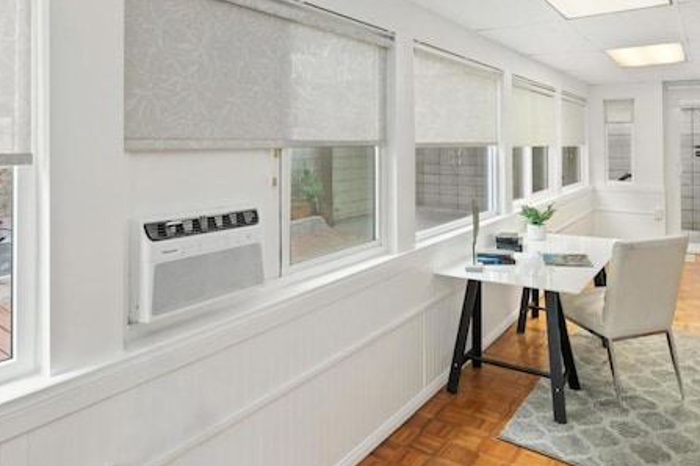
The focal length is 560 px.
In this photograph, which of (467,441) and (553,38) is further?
(553,38)

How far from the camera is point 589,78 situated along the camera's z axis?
20.2 feet

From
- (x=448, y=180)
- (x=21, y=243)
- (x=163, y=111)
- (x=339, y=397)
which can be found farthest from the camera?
(x=448, y=180)

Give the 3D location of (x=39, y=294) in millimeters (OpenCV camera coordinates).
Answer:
(-789, 157, 1464)

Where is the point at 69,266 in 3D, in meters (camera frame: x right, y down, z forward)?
(-0.73, 0.09, 1.49)

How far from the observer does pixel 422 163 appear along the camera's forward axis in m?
3.29

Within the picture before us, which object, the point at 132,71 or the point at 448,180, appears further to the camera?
the point at 448,180

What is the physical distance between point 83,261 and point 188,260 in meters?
0.33

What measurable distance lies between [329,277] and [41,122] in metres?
1.29

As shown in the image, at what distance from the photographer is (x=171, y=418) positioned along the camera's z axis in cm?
173

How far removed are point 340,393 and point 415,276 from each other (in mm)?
835

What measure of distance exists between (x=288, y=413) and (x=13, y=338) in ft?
3.41

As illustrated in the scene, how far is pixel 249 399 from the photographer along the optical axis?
6.54 ft

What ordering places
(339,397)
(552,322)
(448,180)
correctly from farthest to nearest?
(448,180)
(552,322)
(339,397)

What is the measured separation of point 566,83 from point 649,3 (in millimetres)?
2899

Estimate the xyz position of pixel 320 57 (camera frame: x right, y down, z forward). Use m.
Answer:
(-0.12, -0.75, 2.34)

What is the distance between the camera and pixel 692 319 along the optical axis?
4.46 m

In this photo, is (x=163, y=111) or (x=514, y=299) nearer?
(x=163, y=111)

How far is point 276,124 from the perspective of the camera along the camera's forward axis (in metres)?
2.12

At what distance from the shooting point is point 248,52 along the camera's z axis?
1.98 m

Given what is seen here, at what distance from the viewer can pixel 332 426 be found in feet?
7.96

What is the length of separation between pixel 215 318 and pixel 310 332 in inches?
18.4

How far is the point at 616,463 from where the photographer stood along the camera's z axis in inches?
98.8
